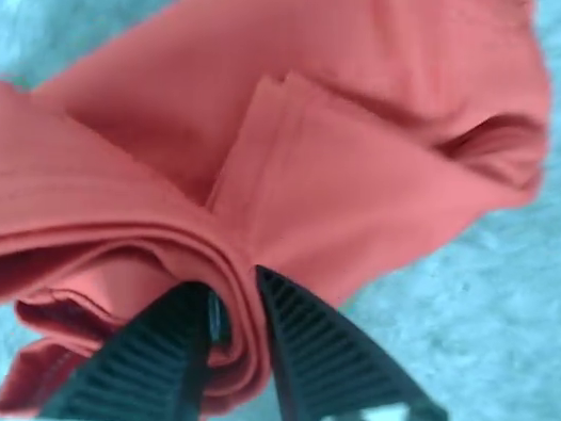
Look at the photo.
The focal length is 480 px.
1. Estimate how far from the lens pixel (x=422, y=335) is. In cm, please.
Around 20.9 centimeters
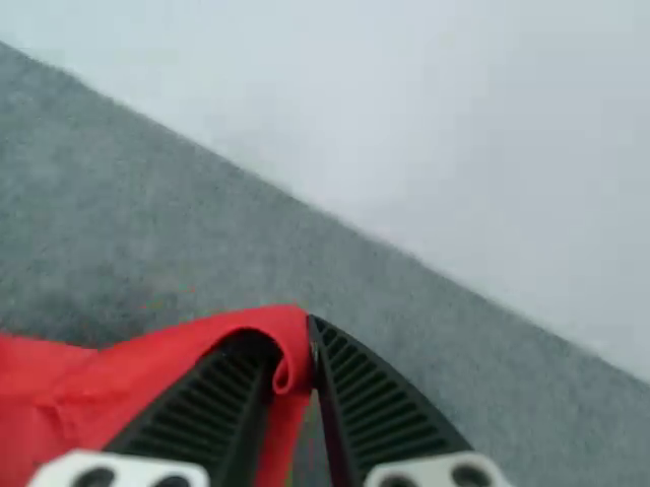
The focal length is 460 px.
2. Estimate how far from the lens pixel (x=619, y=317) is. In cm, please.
Around 50.3 centimeters
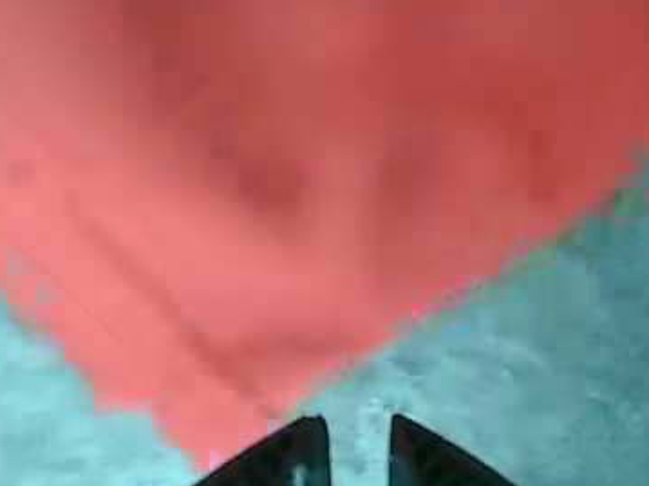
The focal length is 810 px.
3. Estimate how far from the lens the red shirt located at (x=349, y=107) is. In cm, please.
Around 14.5 centimeters
